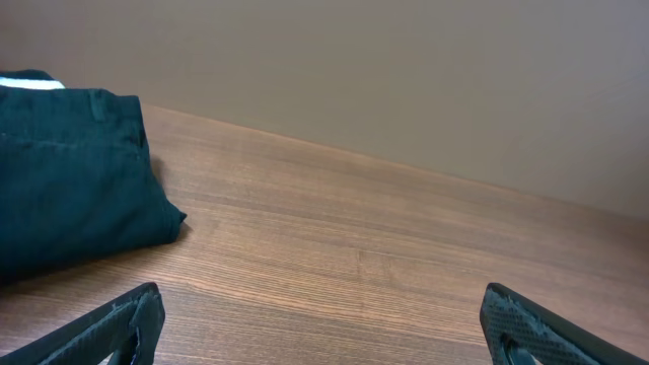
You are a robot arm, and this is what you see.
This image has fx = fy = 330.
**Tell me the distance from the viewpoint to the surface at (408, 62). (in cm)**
about 54.1 cm

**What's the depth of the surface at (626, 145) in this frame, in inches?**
about 24.2 in

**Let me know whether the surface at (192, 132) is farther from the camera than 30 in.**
no

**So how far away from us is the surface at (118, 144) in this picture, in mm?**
about 332 mm

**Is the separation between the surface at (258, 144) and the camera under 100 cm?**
yes

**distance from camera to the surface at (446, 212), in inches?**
about 20.5 in

